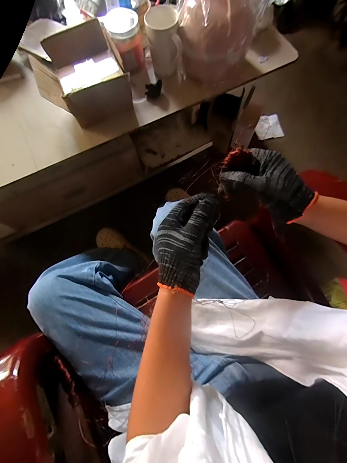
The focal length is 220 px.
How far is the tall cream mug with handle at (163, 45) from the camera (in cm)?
57.4
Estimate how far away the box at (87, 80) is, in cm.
55.6
